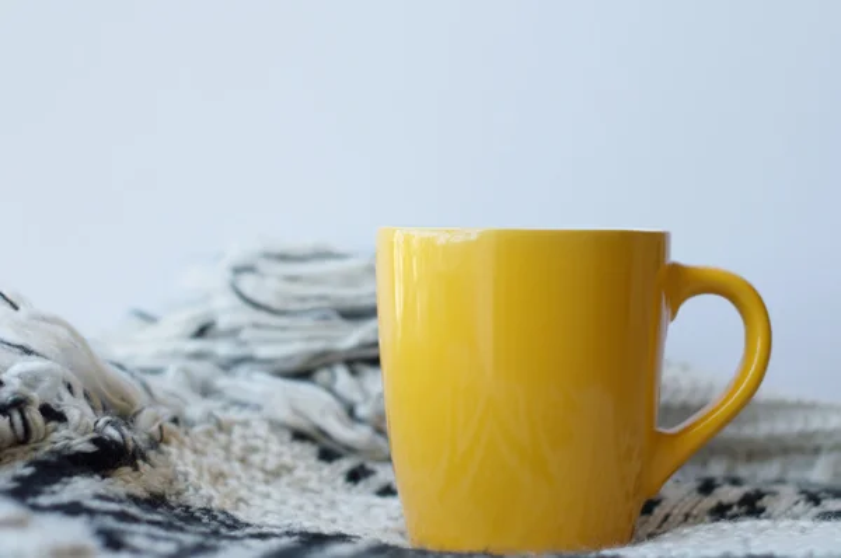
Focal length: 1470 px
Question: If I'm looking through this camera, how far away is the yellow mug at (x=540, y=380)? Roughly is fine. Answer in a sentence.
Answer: The camera's distance to the yellow mug at (x=540, y=380) comes out to 0.43 m.

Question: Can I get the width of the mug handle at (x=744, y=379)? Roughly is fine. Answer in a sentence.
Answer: A gripper closing on the mug handle at (x=744, y=379) needs an opening of about 0.03 m.

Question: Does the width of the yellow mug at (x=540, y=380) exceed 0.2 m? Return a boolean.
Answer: False

